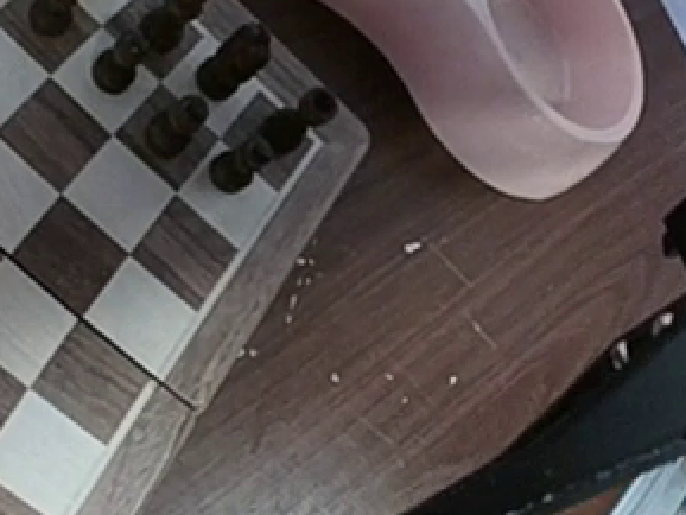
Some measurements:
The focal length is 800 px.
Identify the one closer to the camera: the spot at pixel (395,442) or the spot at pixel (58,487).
spot at pixel (58,487)
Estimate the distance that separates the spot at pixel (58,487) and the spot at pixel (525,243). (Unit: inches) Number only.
10.8
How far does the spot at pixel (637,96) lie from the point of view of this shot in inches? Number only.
16.8
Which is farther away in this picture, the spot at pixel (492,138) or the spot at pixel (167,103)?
spot at pixel (492,138)
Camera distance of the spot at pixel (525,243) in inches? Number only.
16.4
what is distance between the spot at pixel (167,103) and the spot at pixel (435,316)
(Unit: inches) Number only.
6.2
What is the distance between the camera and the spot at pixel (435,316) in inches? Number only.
14.4
